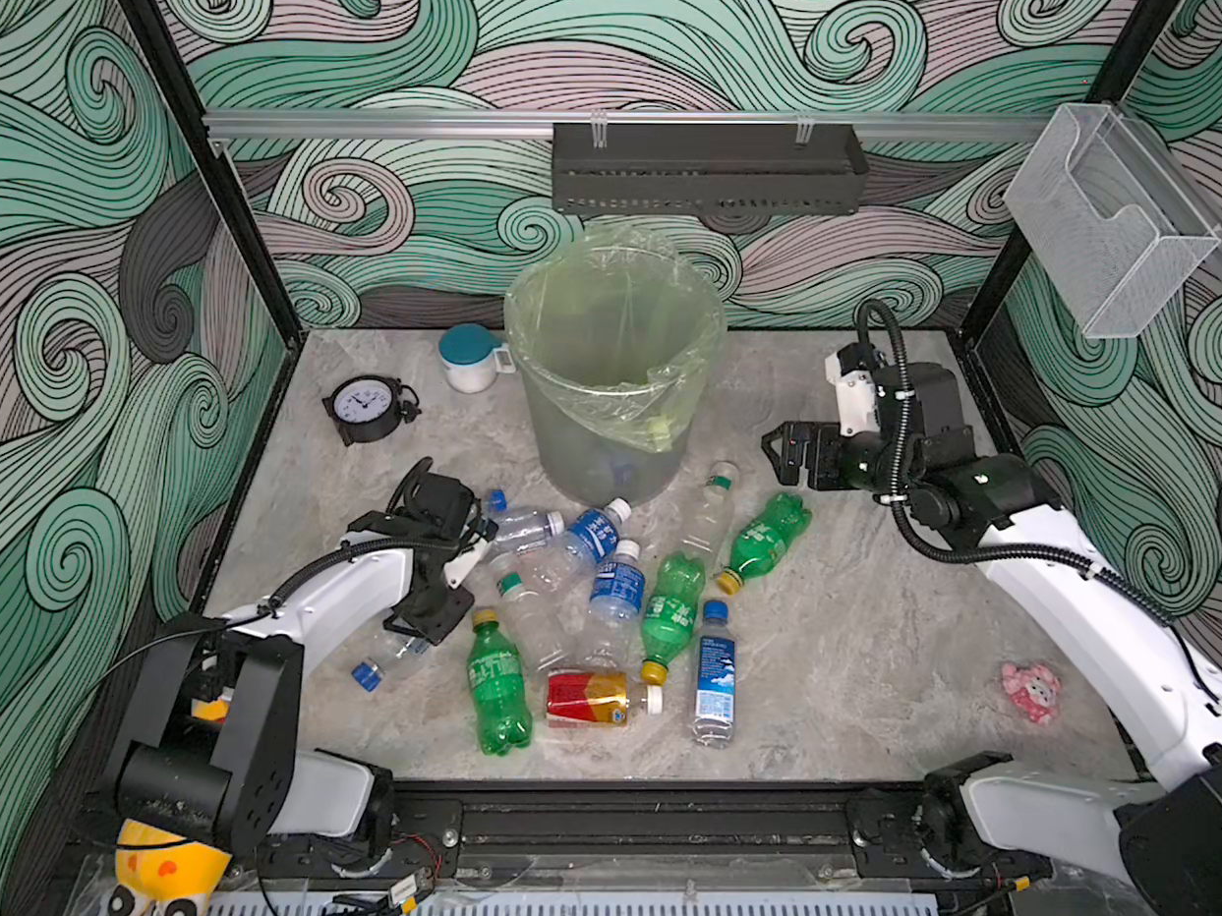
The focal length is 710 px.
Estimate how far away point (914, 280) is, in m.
1.209
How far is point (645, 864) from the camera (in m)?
0.737
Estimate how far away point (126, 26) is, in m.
0.851
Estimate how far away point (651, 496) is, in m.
1.014
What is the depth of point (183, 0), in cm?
85.9
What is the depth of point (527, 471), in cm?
105.2
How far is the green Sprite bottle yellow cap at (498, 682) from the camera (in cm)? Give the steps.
Real span ≈ 16.2 cm
Edges: (487, 611), (508, 753)
Span in the image = √((508 − 487)² + (753 − 611)²) = 144 px
Depth = focal length × real span ÷ span in the image = 710 × 16.2 ÷ 144 = 79.9 cm
